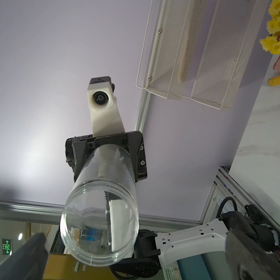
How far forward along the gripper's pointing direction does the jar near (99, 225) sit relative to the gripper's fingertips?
4.1 cm.
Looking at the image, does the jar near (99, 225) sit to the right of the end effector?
Nope.
